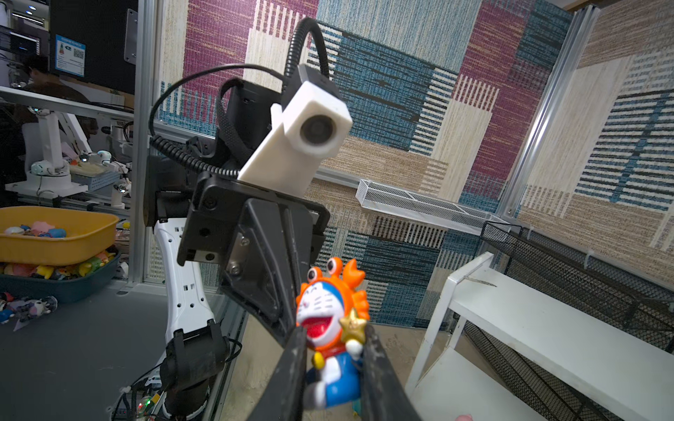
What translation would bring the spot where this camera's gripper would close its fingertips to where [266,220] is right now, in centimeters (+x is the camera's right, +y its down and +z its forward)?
(-3.9, -4.3, 4.9)

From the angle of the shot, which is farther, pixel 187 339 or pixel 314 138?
pixel 187 339

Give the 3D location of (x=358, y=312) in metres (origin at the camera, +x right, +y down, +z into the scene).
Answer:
(0.010, 0.038, 0.091)

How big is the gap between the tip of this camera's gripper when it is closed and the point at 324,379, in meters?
0.01

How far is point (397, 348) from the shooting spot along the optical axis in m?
0.67

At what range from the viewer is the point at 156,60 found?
21.21 inches

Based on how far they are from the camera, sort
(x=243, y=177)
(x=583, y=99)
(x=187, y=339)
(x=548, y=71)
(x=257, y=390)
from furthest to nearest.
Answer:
1. (x=548, y=71)
2. (x=583, y=99)
3. (x=257, y=390)
4. (x=187, y=339)
5. (x=243, y=177)

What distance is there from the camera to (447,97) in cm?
65.3

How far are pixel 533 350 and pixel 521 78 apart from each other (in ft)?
2.37

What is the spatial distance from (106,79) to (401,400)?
86.2 cm

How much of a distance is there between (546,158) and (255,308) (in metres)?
0.86

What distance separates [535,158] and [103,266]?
3.911 feet

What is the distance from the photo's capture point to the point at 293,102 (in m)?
0.14

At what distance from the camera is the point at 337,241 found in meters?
0.73

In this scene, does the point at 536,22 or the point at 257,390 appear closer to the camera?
the point at 257,390

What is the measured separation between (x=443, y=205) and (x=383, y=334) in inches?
15.71

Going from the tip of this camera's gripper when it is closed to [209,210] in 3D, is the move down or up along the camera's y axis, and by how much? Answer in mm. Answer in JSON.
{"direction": "up", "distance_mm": 48}

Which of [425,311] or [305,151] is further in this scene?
[425,311]

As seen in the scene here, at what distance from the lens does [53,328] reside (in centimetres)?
47.6

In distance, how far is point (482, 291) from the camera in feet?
1.06

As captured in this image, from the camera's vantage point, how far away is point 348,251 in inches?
29.13

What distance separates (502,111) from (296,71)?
2.534 ft

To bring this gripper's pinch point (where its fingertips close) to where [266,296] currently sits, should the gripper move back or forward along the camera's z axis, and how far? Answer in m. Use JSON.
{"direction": "forward", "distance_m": 0.050}

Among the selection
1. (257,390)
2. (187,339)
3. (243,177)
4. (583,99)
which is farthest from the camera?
(583,99)

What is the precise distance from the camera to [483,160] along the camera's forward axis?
0.72 m

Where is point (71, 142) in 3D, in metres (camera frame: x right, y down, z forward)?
(-1.030, -0.239, 0.930)

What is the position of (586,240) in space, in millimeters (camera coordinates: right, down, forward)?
(589, 73, 552)
